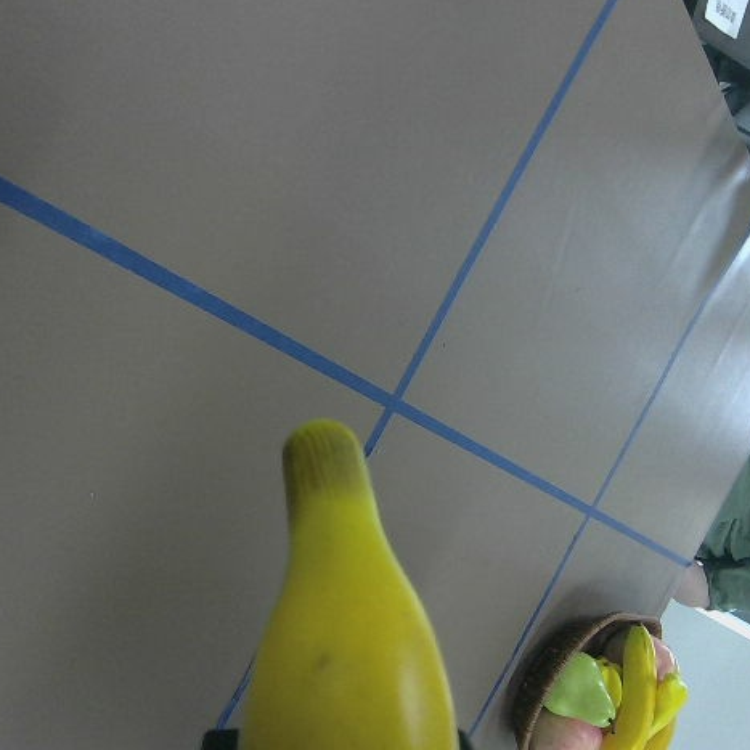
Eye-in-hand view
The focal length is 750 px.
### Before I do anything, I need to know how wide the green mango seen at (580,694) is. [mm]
about 69 mm

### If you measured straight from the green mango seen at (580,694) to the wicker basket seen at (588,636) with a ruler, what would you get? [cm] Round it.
about 6 cm

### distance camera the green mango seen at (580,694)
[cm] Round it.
about 82 cm

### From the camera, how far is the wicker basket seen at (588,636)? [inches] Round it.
about 33 in

